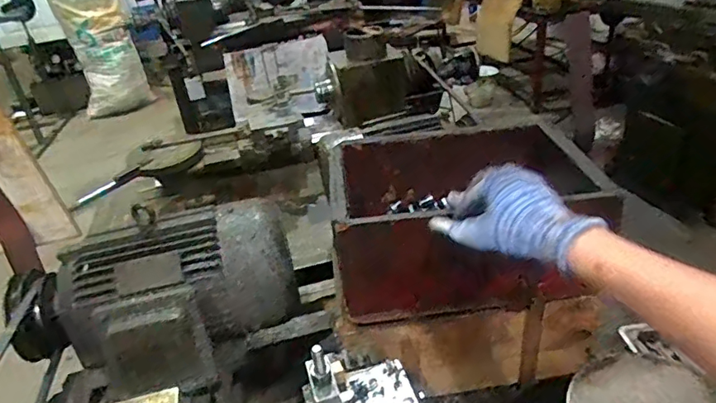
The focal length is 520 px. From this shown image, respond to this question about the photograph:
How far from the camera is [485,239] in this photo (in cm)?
46.3

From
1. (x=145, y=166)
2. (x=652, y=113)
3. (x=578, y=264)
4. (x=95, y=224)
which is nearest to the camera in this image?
(x=578, y=264)

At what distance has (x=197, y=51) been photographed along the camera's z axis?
2.742 meters

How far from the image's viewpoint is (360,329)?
0.689 metres

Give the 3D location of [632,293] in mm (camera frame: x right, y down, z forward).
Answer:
(208, 70, 392)

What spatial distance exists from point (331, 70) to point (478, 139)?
2.131 ft

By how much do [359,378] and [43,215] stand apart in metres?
0.637

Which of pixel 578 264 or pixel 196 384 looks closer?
pixel 578 264

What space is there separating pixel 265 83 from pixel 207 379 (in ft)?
7.810

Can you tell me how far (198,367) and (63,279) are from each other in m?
0.224

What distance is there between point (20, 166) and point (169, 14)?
80.74 inches

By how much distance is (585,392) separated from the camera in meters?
0.580

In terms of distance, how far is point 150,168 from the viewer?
1294 mm

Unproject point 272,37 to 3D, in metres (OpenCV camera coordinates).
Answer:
(-0.465, -0.892, 2.812)

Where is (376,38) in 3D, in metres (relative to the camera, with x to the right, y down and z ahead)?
(0.048, -0.424, 1.343)

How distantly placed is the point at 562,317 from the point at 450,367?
177 millimetres

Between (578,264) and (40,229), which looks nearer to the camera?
(578,264)

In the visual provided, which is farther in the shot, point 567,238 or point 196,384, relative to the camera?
point 196,384

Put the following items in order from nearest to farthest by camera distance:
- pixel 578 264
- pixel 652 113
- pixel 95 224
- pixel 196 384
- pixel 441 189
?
pixel 578 264
pixel 196 384
pixel 441 189
pixel 95 224
pixel 652 113

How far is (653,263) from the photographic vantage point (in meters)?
0.389

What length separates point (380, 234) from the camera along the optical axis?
618mm

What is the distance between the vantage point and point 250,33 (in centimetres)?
278.9

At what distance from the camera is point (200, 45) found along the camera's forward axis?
8.958 ft
